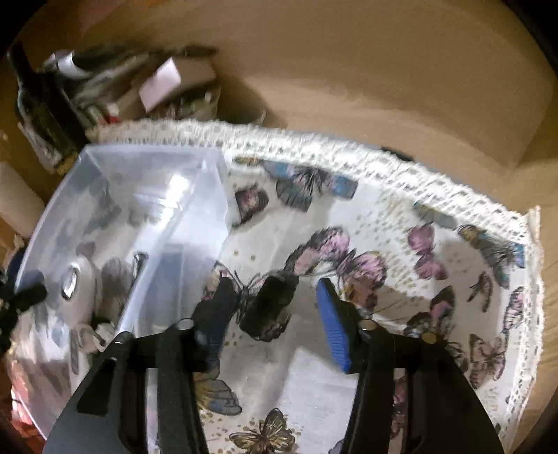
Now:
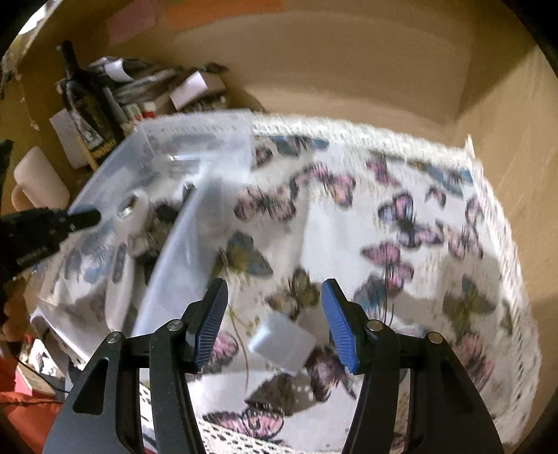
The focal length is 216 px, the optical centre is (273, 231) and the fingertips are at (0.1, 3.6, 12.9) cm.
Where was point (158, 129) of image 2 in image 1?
[107, 158]
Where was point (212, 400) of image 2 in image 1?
out of view
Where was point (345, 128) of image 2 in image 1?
[383, 162]
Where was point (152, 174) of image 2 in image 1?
[112, 208]
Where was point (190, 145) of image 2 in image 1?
[154, 175]
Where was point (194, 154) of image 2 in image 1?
[158, 190]
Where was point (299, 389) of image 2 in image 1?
out of view
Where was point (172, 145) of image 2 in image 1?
[131, 173]
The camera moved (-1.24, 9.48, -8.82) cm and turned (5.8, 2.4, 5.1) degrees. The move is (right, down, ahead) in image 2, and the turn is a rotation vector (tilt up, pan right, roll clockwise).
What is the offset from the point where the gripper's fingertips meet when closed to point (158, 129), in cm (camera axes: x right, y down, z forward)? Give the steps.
In image 1: (107, 158)
Lens distortion: too large to triangulate
Estimated depth ≈ 22.9 cm
Right of the camera ≈ -14.9 cm
Down from the camera ≈ -13.3 cm
From the fingertips = (right, down, depth) - fingertips = (-14.9, -13.3, 22.9) - (0.1, 3.6, 12.9) = (-15.0, -16.9, 10.0) cm
Between the fingers? no
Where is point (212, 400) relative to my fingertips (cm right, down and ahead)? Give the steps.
In image 1: out of view, so can't triangulate
Estimated depth ≈ 11.8 cm
Right of the camera ≈ -4.4 cm
Down from the camera ≈ 12.4 cm
From the fingertips = (right, down, depth) - fingertips = (-4.4, 12.4, 11.8) - (0.1, 3.6, 12.9) = (-4.5, 8.8, -1.1) cm
Between the fingers? no
